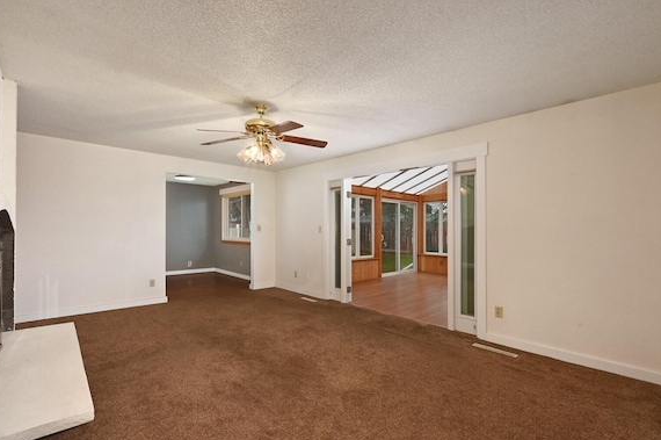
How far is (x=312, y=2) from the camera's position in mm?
1774

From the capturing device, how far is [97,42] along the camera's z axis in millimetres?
2118

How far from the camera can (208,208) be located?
9039 mm

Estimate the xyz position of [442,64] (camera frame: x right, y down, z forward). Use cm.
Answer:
(82, -114, 244)

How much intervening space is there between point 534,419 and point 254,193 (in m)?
5.56

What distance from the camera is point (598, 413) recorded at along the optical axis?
7.37 feet

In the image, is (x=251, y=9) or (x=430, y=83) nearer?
(x=251, y=9)

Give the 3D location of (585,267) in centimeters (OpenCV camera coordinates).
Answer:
(236, 44, 310)

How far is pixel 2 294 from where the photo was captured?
276 centimetres

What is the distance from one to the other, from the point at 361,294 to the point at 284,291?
1.49 m

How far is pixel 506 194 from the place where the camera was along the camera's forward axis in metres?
3.62

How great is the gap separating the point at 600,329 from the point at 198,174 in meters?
5.79

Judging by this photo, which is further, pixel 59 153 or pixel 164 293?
pixel 164 293

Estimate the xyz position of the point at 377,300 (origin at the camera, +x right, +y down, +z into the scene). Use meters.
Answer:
(0.83, 1.42, 5.78)

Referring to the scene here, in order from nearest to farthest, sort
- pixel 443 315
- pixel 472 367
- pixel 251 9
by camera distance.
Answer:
pixel 251 9 → pixel 472 367 → pixel 443 315

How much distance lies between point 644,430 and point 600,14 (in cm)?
251

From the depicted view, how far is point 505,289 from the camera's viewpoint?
3595 millimetres

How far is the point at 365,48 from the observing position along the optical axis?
2214 mm

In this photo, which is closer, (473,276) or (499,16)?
(499,16)

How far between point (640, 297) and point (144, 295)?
19.9 ft

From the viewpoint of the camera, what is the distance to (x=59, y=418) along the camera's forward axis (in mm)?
1629

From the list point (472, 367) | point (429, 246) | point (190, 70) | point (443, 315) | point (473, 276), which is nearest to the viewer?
point (190, 70)

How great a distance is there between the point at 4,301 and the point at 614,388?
5.21 metres
